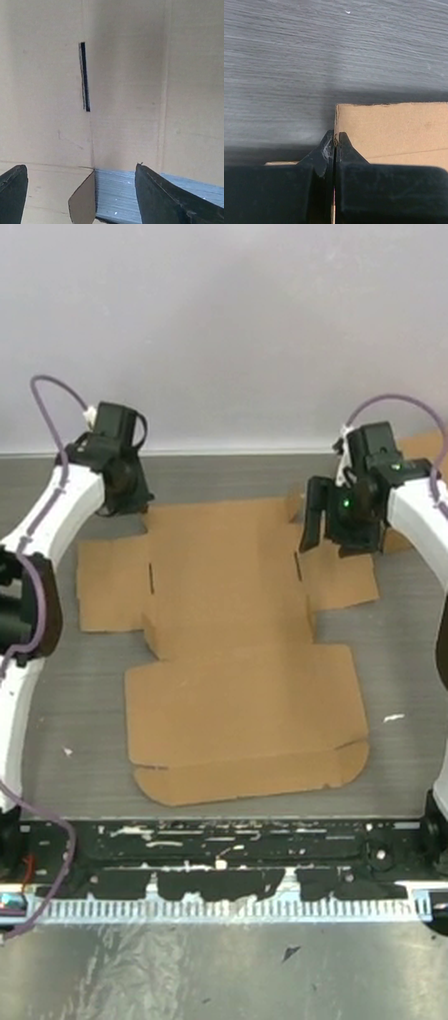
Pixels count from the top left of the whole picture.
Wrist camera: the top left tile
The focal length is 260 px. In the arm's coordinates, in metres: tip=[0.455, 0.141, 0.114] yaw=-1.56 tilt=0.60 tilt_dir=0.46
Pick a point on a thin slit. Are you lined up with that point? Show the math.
Thin slit: pixel (84, 75)
Going straight down, the gripper lands at: (110, 124)
Gap right in the image ≈ -0.025 m
Gap up in the image ≈ 0.043 m
Image right, in the arm's axes = (cos(yaw), sin(yaw)) = (cos(-1.56), sin(-1.56)) = (0.011, -1.000)
Image up, in the arm's axes = (-sin(yaw), cos(yaw)) = (1.000, 0.011)
Move = gap right × image right + gap up × image up = -0.025 × (0.011, -1.000) + 0.043 × (1.000, 0.011) = (0.043, 0.025) m
Target = tip + move = (0.455, 0.141) + (0.043, 0.025) = (0.498, 0.166) m
Distance to move = √(0.043² + 0.025²) = 0.050 m
Lined up (within 0.02 m)? 0.050 ≥ 0.02, so no
